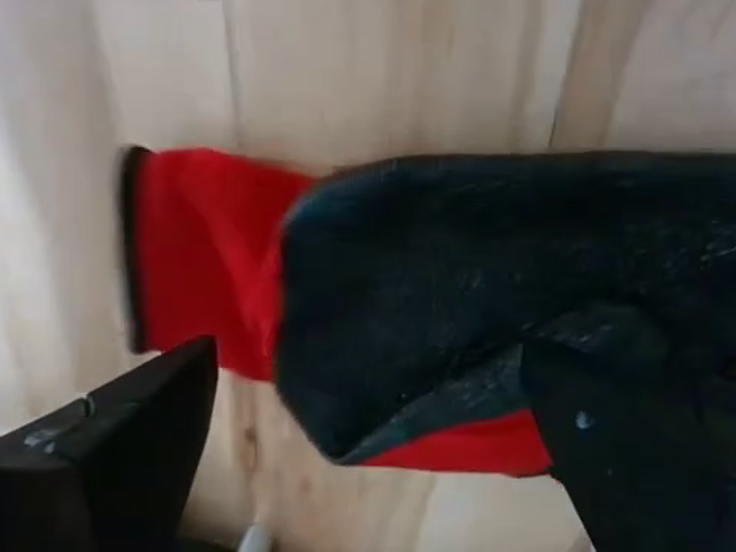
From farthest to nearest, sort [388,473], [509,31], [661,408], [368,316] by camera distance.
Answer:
[388,473], [368,316], [509,31], [661,408]

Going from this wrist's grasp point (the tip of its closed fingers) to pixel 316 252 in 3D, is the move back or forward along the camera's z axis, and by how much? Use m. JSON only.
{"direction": "forward", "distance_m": 0.034}

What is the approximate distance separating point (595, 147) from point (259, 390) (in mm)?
135

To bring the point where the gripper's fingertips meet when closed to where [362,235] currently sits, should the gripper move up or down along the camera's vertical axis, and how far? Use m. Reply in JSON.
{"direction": "up", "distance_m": 0.032}

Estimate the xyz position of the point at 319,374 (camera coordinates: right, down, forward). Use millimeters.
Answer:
(-16, 32, 160)

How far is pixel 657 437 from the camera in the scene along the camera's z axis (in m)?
0.071

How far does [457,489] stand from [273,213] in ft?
0.405

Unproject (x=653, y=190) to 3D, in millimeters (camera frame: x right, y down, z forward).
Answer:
(70, -21, 127)

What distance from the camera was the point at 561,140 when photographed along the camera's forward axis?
0.135 m

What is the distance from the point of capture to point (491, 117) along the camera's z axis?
0.135 m

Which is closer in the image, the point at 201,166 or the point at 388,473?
the point at 201,166

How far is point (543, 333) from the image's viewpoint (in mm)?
143

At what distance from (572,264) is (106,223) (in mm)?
148

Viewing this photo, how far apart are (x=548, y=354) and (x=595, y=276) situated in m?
0.050

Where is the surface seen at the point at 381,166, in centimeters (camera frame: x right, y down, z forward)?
(0.3, -3.0, 13.8)

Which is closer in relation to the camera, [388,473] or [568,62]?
[568,62]

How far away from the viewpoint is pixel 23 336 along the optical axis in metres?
0.193

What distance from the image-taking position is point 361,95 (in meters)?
0.137

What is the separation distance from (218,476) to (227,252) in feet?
0.361

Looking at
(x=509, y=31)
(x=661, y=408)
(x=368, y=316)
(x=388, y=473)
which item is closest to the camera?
(x=661, y=408)

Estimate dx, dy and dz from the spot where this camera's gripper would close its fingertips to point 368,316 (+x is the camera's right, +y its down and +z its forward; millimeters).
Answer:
(0, -8, 40)

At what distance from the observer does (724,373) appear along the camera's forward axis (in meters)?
0.142

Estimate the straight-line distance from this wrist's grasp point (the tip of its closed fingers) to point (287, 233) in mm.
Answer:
52

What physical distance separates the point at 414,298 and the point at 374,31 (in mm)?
73

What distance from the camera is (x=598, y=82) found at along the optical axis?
5.08 inches

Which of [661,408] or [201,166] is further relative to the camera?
[201,166]

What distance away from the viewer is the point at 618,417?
78 mm
